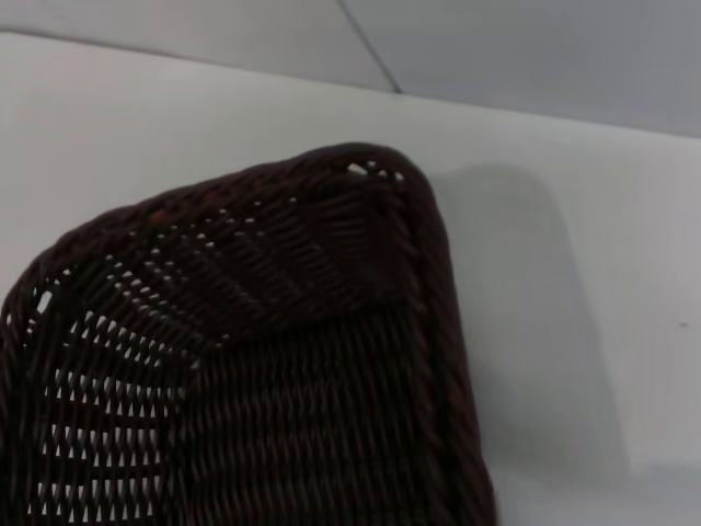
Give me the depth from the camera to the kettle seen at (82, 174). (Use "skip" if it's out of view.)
skip
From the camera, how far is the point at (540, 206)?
32.6 centimetres
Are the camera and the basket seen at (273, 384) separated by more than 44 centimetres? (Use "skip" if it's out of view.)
no
